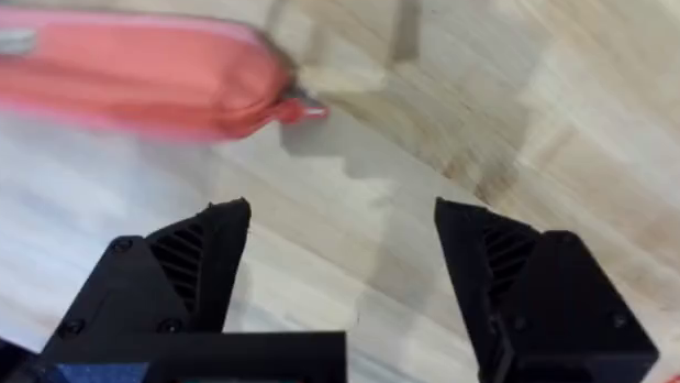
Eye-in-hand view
what's the real distance the surface at (x=454, y=68) to the bag at (x=137, y=68)
[millimeters] No need to be exact.
226 mm
Compute the depth of the bag at (x=137, y=68) in camera coordinates. [millimeters] No need to be exact.
272 mm
Which of the surface at (x=298, y=329) and the surface at (x=341, y=160) is the camera farther from?
the surface at (x=298, y=329)
Could you estimate how far the surface at (x=454, y=68) is from the camera (millimeters)? No need to be exact.
303 mm
